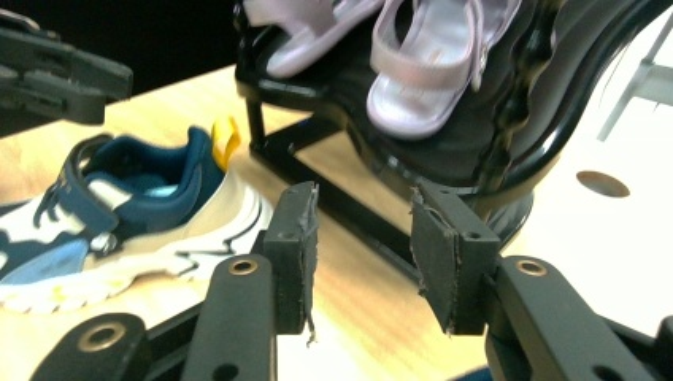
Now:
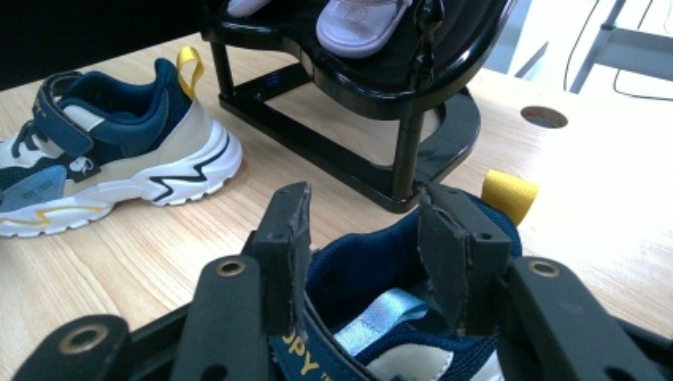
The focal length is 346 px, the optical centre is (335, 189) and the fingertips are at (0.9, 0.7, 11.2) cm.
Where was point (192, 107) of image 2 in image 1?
[225, 179]
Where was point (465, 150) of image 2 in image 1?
[520, 225]
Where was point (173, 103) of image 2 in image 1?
[206, 178]
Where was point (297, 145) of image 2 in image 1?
[332, 209]
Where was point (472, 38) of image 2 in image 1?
[551, 128]
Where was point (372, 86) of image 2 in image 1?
[430, 176]
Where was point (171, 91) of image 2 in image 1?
[204, 166]
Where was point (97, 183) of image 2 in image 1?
[119, 257]
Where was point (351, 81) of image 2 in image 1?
[404, 168]
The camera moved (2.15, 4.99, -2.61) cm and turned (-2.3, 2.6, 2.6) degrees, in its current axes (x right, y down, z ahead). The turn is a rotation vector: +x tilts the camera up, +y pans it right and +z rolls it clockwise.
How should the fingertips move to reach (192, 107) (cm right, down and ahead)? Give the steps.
Match in image 1: (225, 179)
Lens distortion: small
With the camera's turn undone = (225, 179) rotated by (2.3, -2.6, -2.6) degrees = (207, 170)
Disparity in y = 170 - 107 = 63 px
Pixels from centre = 170 - 189 = -19 px
Depth = (focal length * move down - pixels from centre * move ahead) / disparity = (346 * 4.99 - (-19) * (-2.61)) / 63 = (1726.54 - 49.59) / 63 = 1676.95 / 63 = 26.6 cm
Right of the camera = (x - centre x) * depth / focal length = (192 - 335) * 26.6 / 346 = -11.0 cm
Down from the camera = (y - centre y) * depth / focal length = (107 - 189) * 26.6 / 346 = -6.3 cm
From the fingertips = (right, down, depth) - fingertips = (-11.0, -6.3, 26.6) - (0.9, 0.7, 11.2) = (-11.9, -7.0, 15.4) cm
If I closed now, would that point be between the fingertips? no
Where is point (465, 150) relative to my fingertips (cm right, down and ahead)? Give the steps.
Match in image 1: (520, 225)
Lens distortion: small
With the camera's turn undone = (520, 225) rotated by (2.3, -2.6, -2.6) degrees = (501, 203)
Disparity in y = 203 - 150 = 53 px
Pixels from centre = 203 - 189 = 14 px
Depth = (focal length * move down - pixels from centre * move ahead) / disparity = (346 * 4.99 - 14 * (-2.61)) / 53 = (1726.54 - (-36.54)) / 53 = 1763.08 / 53 = 33.3 cm
Right of the camera = (x - centre x) * depth / focal length = (465 - 335) * 33.3 / 346 = 12.5 cm
Down from the camera = (y - centre y) * depth / focal length = (150 - 189) * 33.3 / 346 = -3.8 cm
From the fingertips = (right, down, depth) - fingertips = (12.5, -3.8, 33.3) - (0.9, 0.7, 11.2) = (11.6, -4.5, 22.1) cm
If I closed now, would that point be between the fingertips? no
